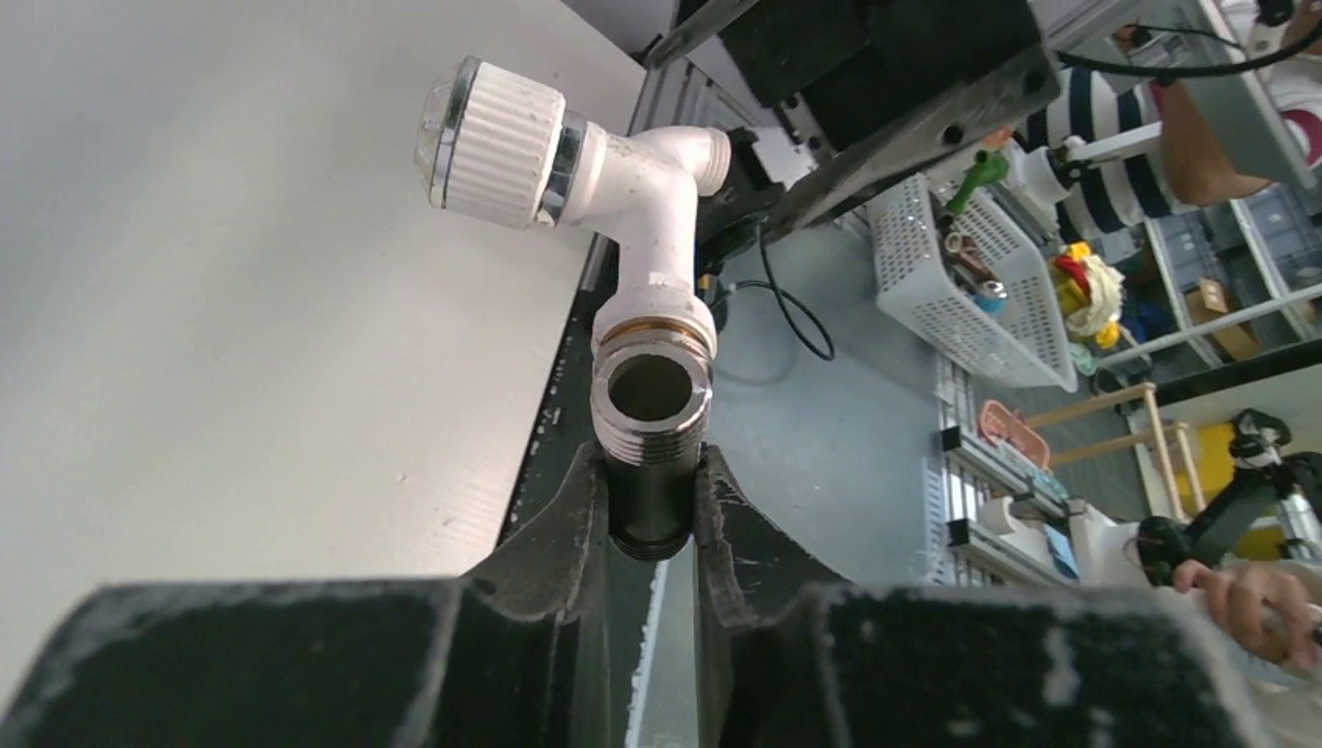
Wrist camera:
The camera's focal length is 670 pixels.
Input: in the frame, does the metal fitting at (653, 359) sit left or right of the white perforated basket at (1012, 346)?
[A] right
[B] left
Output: B
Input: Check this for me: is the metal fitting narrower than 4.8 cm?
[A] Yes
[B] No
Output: A
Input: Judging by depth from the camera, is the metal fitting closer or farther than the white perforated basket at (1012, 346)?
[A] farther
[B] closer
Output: B
